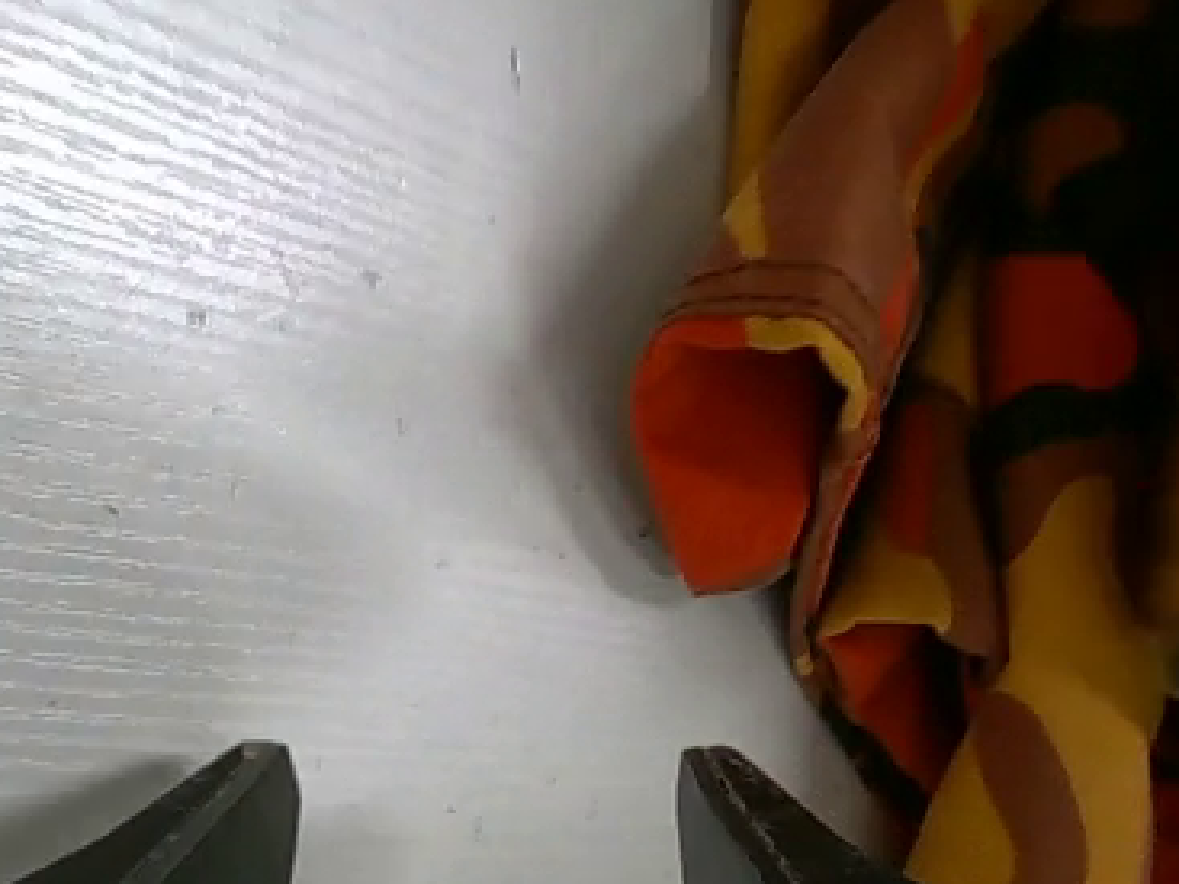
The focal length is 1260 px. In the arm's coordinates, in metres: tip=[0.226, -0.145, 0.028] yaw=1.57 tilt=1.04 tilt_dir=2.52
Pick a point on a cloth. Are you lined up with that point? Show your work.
Cloth: at (1103, 351)
Going straight down, the gripper lands at: (357, 738)
Offset right in the picture ~ 0.130 m
Offset up in the picture ~ 0.056 m
Picture right, in the arm's axes = (cos(yaw), sin(yaw)) = (cos(1.57), sin(1.57)) = (0.001, 1.000)
Picture up, in the arm's axes = (-sin(yaw), cos(yaw)) = (-1.000, 0.001)
Move = offset right * picture right + offset up * picture up = 0.130 * (0.001, 1.000) + 0.056 * (-1.000, 0.001) = (-0.056, 0.130) m
New position = tip + move = (0.226, -0.145) + (-0.056, 0.130) = (0.170, -0.015) m
Length of the move = sqrt((-0.056)**2 + 0.130**2) = 0.142 m
Lined up (within 0.02 m)? 0.142 >= 0.02, so no
